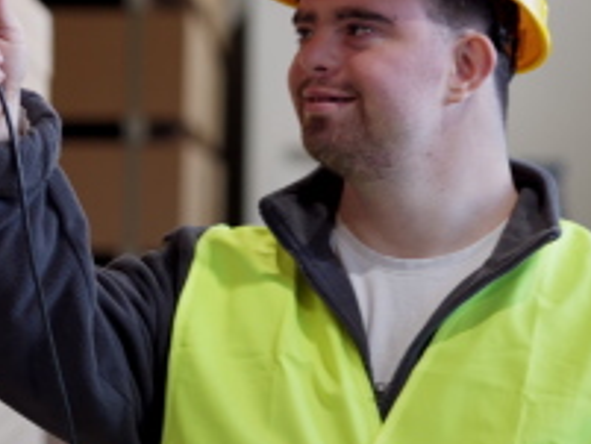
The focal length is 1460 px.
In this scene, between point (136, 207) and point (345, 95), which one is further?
point (136, 207)

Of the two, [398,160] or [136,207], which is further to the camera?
[136,207]

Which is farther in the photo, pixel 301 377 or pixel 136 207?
pixel 136 207

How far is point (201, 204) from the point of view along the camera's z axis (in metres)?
6.64

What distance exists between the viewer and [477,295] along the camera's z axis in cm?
181

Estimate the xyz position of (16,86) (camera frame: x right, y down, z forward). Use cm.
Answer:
(-29, -14, 152)

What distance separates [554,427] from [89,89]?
14.1 feet

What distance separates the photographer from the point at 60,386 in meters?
1.69

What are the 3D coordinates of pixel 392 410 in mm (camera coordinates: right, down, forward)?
(111, 219, 1735)

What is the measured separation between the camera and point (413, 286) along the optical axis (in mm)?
1926

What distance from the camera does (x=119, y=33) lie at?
5.81 meters

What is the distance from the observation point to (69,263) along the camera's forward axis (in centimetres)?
167

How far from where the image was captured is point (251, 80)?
7.27 meters

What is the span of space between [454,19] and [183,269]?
1.59ft

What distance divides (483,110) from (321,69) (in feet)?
0.84

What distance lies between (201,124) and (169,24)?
721mm

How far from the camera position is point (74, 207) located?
1679 millimetres

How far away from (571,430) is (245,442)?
0.37 m

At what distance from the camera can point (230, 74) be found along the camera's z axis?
867cm

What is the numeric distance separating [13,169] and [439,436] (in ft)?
1.91

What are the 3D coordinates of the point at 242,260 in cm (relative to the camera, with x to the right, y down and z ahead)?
(-7, 5, 191)
